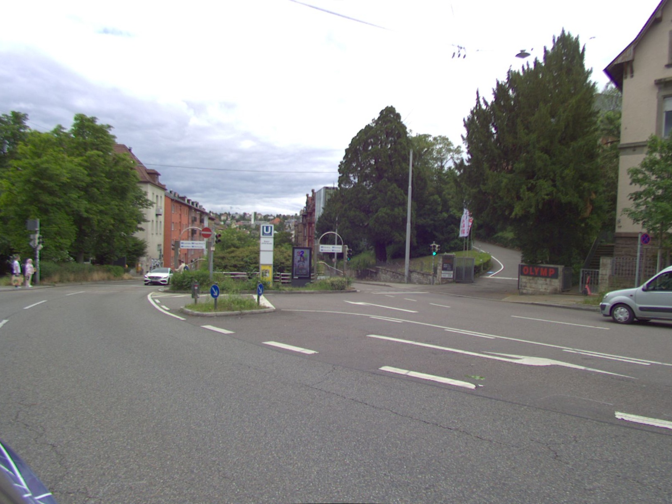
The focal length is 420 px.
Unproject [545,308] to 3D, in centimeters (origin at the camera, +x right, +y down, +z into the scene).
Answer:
(812, 212, 1613)

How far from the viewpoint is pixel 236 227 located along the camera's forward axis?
32.5 m

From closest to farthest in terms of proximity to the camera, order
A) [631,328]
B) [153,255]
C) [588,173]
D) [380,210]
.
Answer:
[631,328] → [588,173] → [380,210] → [153,255]

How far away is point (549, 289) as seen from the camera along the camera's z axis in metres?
23.2

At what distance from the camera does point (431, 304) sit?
16.4 meters

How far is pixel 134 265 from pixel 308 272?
3537 centimetres

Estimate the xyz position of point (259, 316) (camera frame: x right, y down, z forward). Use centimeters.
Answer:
(-222, 182, 1217)

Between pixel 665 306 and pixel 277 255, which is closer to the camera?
pixel 665 306

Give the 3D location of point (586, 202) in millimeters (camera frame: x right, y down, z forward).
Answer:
(12377, -2381, 20492)

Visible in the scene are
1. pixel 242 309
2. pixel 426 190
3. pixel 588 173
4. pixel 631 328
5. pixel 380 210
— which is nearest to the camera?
pixel 631 328

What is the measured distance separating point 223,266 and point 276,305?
569 inches

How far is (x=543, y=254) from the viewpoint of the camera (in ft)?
76.2

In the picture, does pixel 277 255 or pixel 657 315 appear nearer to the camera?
pixel 657 315

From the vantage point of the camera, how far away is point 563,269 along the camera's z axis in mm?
22765

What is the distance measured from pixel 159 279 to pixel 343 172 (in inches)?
1048

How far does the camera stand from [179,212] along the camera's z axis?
254 ft

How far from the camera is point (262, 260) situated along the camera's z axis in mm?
29515

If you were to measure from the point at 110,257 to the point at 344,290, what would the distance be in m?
27.8

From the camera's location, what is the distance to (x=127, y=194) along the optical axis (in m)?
36.8

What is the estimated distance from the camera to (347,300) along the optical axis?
1798cm

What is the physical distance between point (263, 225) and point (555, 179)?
15529mm

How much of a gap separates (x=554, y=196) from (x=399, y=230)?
28654mm

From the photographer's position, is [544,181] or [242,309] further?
[544,181]
